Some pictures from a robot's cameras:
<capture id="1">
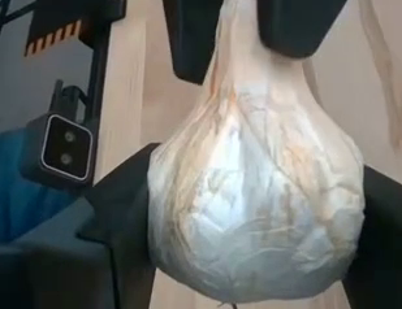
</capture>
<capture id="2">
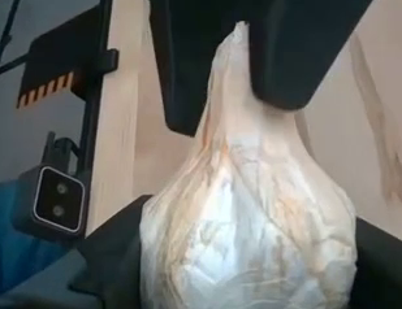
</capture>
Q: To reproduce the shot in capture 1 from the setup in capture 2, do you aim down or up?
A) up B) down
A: B) down
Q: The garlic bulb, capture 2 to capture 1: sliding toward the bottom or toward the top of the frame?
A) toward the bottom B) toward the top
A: B) toward the top
